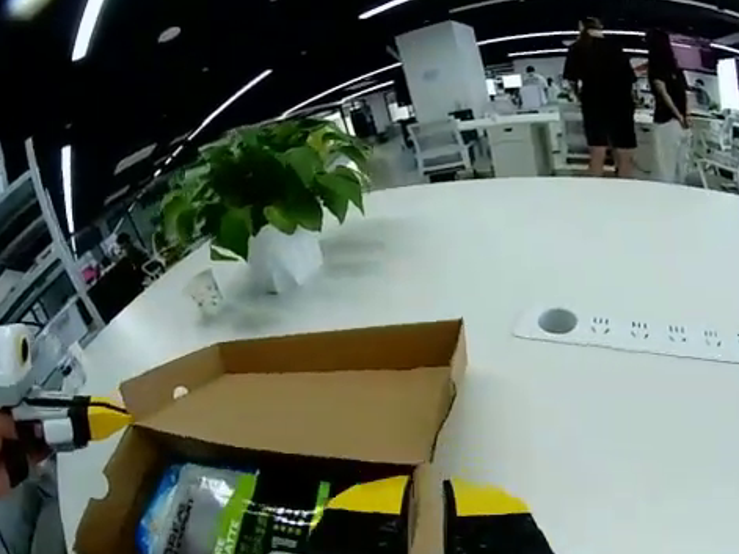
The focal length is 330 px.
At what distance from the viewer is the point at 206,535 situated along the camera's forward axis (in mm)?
137

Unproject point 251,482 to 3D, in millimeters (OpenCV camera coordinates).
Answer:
(-78, 121, 167)

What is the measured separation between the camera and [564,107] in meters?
2.149

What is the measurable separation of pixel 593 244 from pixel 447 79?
511.1 centimetres

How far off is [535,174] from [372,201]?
87.34 inches

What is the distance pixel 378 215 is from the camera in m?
0.823

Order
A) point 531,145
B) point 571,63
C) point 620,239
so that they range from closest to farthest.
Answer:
point 620,239, point 571,63, point 531,145

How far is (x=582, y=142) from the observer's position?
2139mm

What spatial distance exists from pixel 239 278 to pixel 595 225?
2.506 ft

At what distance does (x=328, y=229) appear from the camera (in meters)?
0.853

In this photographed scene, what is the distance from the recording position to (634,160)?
6.106 ft

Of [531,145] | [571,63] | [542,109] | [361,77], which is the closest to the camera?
[571,63]

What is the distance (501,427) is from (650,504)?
131 mm

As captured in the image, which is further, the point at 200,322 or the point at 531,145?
the point at 531,145

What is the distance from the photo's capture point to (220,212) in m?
0.479

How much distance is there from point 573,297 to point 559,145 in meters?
2.783

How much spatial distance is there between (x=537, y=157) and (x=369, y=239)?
254.0cm

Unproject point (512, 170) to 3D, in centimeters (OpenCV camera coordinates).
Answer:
(120.8, -97.9, 262.9)

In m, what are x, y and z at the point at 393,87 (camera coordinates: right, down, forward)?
(0.261, -3.236, 4.968)

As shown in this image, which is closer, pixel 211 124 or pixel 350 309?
pixel 350 309

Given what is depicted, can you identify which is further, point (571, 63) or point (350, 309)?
point (571, 63)

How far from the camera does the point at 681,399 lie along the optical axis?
0.524ft

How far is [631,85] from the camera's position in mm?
1505
